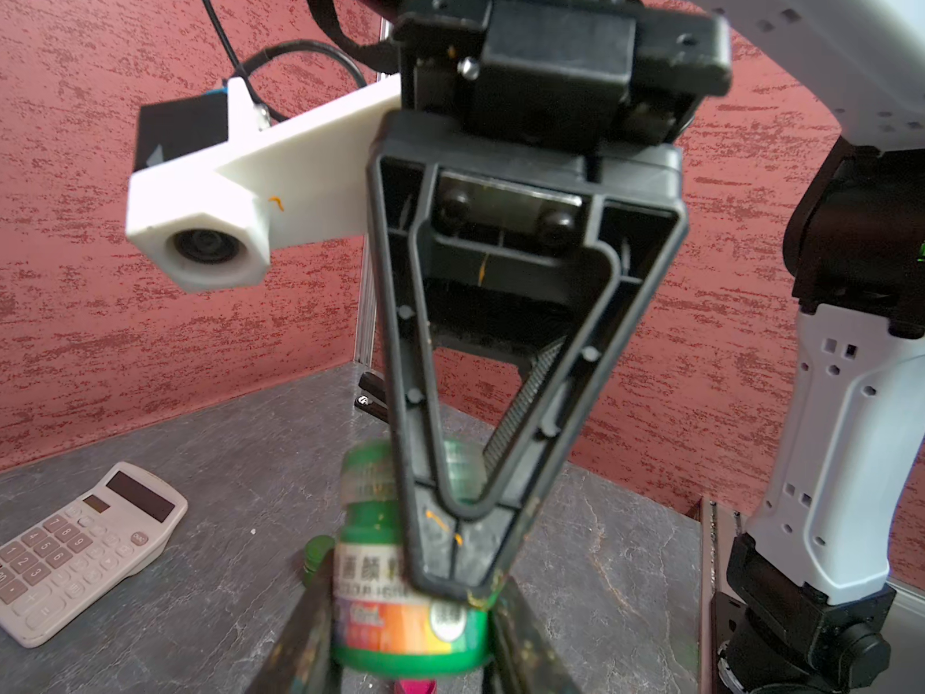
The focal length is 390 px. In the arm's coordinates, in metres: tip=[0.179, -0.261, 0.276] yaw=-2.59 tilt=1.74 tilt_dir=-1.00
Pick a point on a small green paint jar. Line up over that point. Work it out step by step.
Small green paint jar: at (388, 624)
Where the gripper would land: (410, 564)
Gap right in the picture ≈ -0.005 m
Gap up in the picture ≈ -0.026 m
Picture right, in the arm's axes = (cos(yaw), sin(yaw)) = (cos(-2.59), sin(-2.59)) = (-0.852, -0.524)
Picture up, in the arm's axes = (-sin(yaw), cos(yaw)) = (0.524, -0.852)
Move = gap right · picture right + gap up · picture up = -0.005 · (-0.852, -0.524) + (-0.026) · (0.524, -0.852) = (-0.009, 0.025) m
New position = tip + move = (0.179, -0.261) + (-0.009, 0.025) = (0.170, -0.236) m
Length of the move = √((-0.009)² + 0.025²) = 0.027 m
Lined up before moving (within 0.02 m)? 0.027 ≥ 0.02, so no
